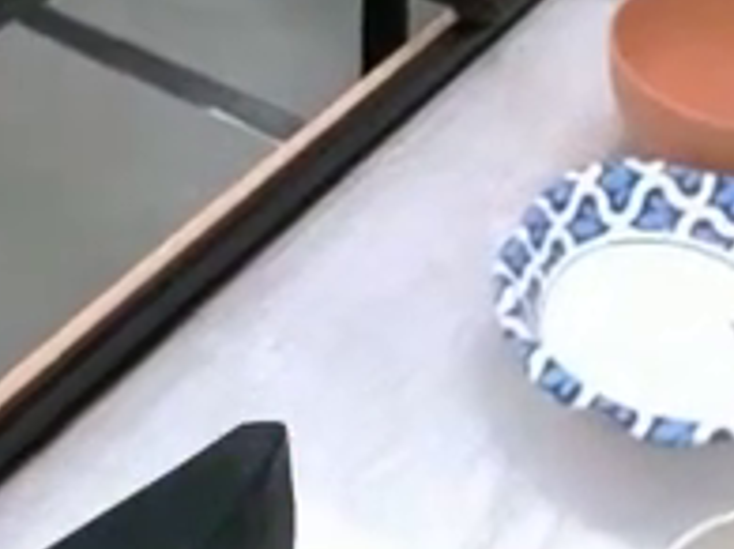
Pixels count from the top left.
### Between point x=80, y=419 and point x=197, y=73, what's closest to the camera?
point x=80, y=419

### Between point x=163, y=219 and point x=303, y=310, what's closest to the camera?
point x=303, y=310

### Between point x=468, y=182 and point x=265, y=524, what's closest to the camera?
point x=265, y=524

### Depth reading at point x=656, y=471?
0.580 m

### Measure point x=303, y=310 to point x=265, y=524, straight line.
0.561 m

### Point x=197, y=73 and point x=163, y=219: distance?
0.425 m

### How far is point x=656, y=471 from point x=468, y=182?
0.228 m

